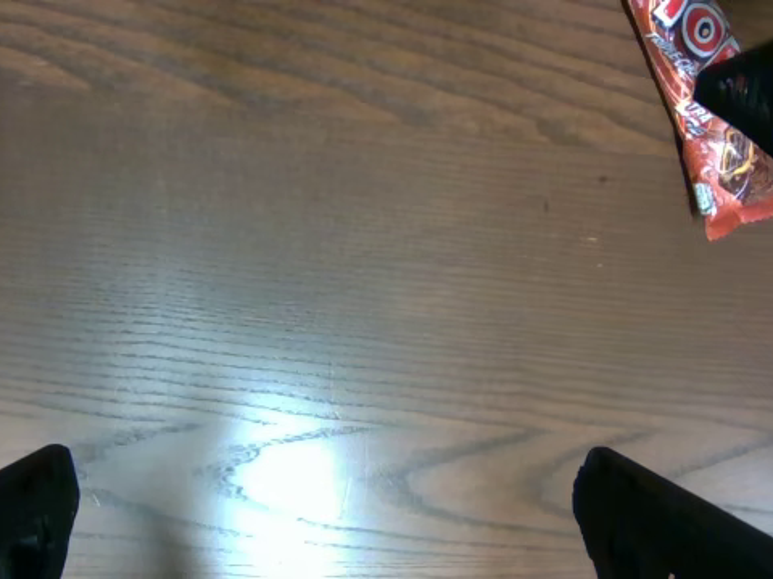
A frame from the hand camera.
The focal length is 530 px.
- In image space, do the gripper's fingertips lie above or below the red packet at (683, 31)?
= below
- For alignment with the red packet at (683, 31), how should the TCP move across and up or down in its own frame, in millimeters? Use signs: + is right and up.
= (194, 75)
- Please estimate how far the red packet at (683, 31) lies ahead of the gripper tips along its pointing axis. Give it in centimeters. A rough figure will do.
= 24
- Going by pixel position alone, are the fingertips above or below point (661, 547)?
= above
